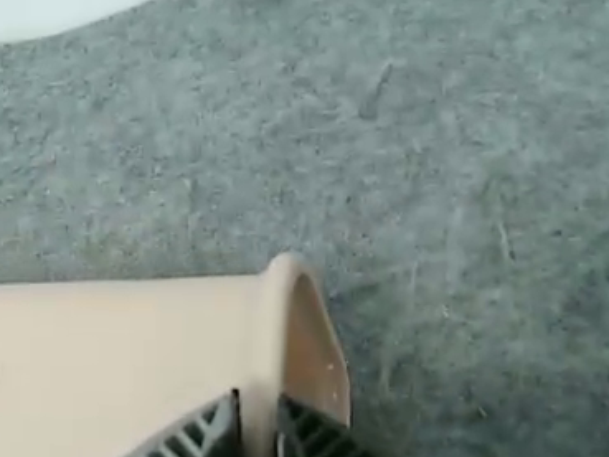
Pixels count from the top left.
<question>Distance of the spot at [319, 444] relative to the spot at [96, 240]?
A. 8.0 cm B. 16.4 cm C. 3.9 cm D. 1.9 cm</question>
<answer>B</answer>
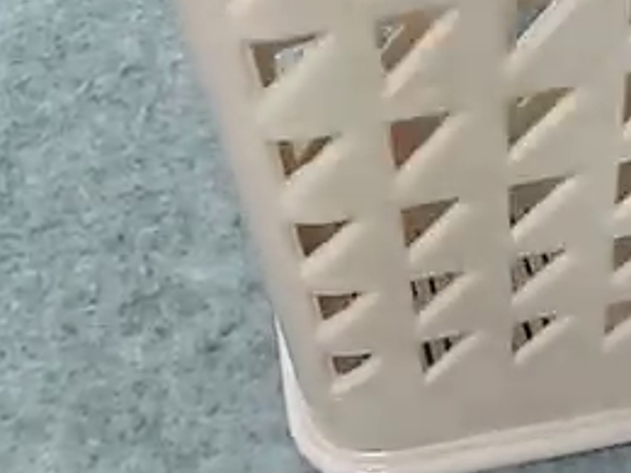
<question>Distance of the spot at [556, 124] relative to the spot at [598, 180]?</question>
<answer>1.3 cm</answer>
